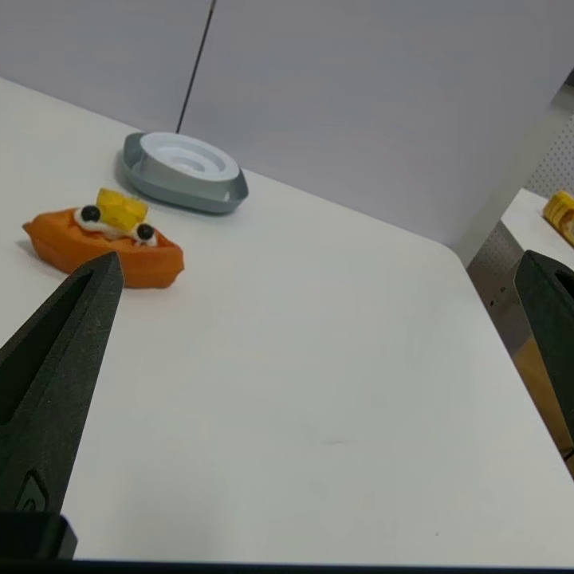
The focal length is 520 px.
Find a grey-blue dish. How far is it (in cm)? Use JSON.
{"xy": [232, 199], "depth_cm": 53.8}
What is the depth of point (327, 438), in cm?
34.0
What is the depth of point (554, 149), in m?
1.326
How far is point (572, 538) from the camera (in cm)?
34.7
